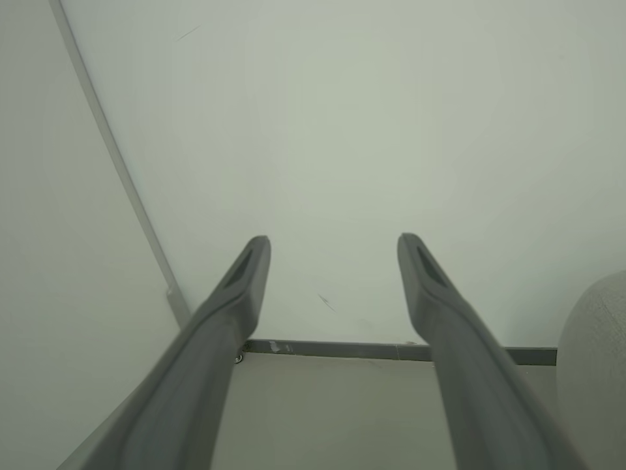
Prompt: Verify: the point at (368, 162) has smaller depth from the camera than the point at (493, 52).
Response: No.

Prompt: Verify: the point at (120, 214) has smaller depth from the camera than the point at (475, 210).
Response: No.

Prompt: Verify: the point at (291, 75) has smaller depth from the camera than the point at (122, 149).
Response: Yes.

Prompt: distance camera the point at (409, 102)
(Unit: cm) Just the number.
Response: 58.6

